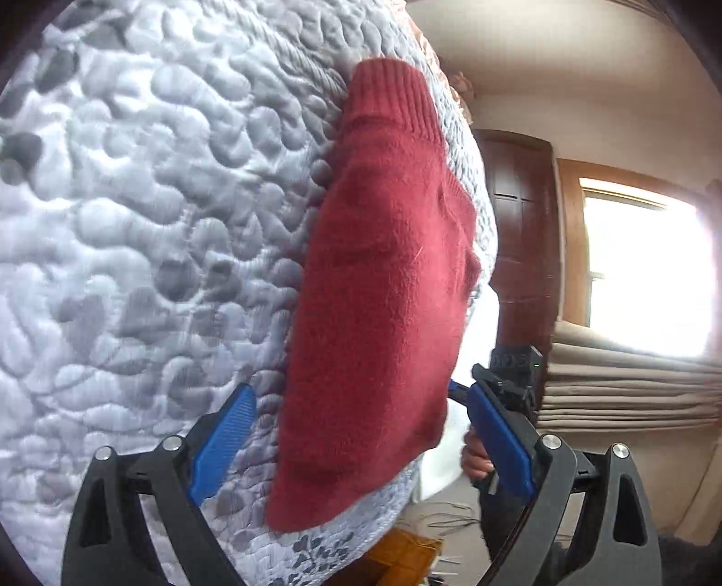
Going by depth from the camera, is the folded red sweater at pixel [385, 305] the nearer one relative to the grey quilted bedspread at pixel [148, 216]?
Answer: No.
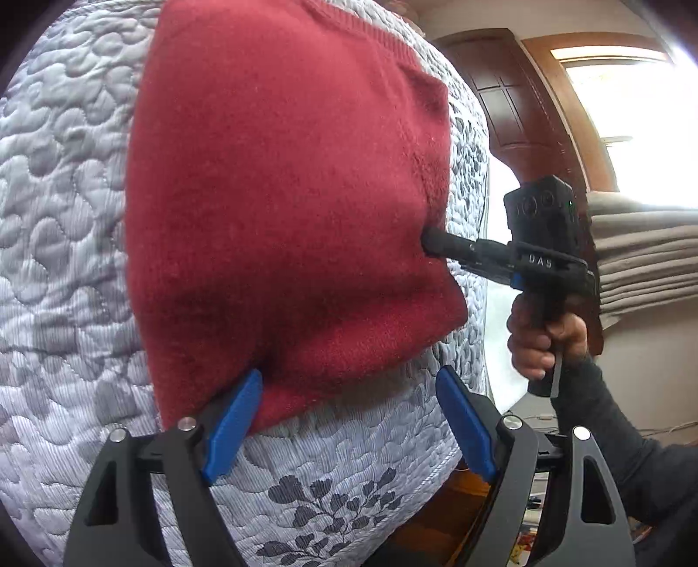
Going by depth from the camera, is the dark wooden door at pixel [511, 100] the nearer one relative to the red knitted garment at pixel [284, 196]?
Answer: No.
